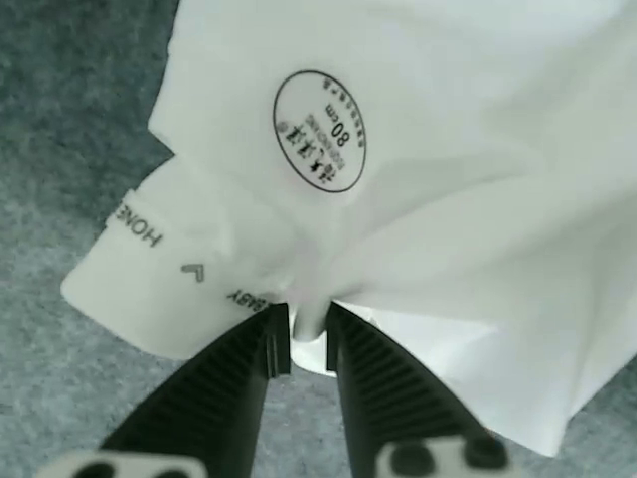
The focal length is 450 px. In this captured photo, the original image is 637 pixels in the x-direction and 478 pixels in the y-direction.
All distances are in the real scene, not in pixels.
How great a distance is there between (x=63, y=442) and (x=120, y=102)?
12.6 cm

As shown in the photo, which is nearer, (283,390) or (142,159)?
(142,159)

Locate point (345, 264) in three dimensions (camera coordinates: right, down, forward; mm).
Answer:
(10, 9, 162)

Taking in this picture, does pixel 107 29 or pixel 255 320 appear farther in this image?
pixel 255 320

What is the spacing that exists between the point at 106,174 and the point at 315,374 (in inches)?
3.80

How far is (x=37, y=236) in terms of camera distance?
0.440ft

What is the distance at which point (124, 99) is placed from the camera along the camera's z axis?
122mm

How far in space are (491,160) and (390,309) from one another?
0.064m

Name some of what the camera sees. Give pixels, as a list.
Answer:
- round printed label (320, 132)
- neck band (148, 268)

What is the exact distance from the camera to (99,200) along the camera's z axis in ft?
0.434

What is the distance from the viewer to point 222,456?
9.2cm

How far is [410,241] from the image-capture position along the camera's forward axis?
0.164 metres

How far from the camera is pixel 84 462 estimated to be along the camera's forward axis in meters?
0.083

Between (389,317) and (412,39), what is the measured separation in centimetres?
9.6

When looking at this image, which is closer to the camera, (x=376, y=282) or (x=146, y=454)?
(x=146, y=454)

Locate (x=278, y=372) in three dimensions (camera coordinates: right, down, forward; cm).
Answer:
(-1.2, 4.1, 13.8)

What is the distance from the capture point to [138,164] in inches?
5.10

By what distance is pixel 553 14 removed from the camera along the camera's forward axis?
0.431 ft
